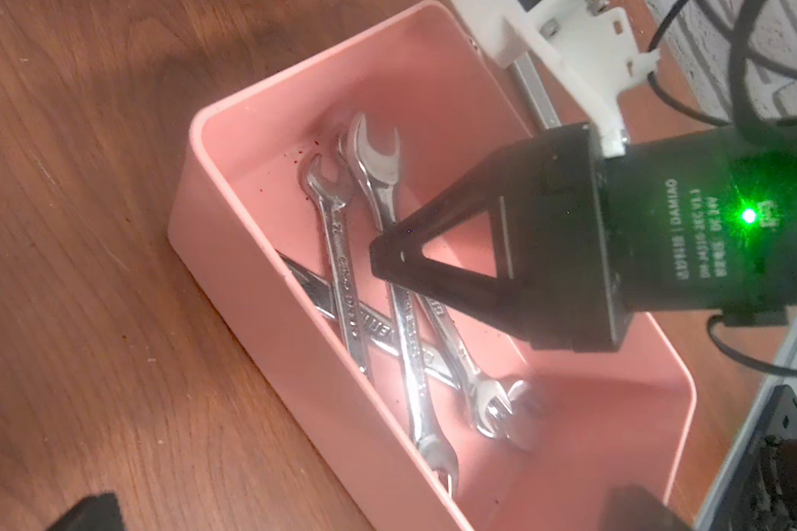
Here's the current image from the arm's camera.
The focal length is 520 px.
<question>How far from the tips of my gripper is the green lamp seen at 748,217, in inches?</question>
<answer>5.5 inches</answer>
